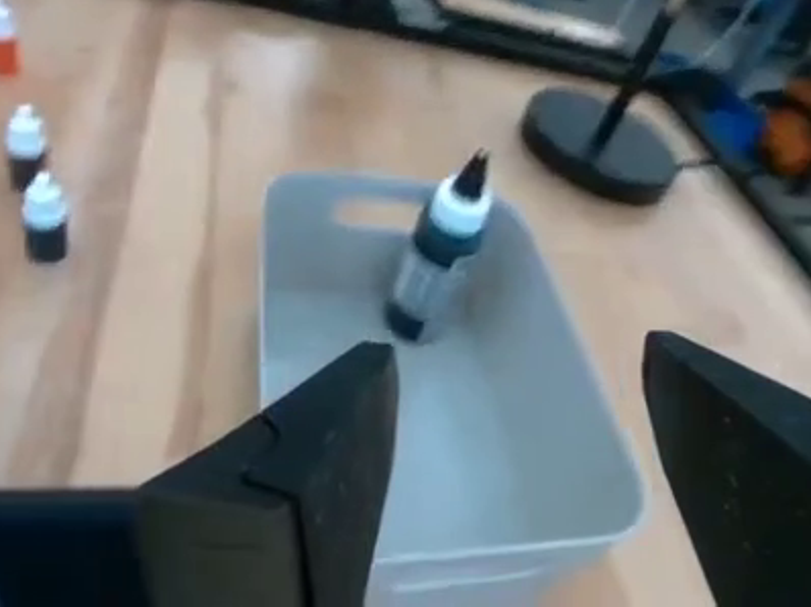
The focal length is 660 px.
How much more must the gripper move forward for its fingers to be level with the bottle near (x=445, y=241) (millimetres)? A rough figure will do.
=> 206 millimeters
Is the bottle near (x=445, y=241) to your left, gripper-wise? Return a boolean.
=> True
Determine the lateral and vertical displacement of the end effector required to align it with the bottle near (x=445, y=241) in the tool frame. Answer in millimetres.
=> 18 millimeters left, 57 millimeters down
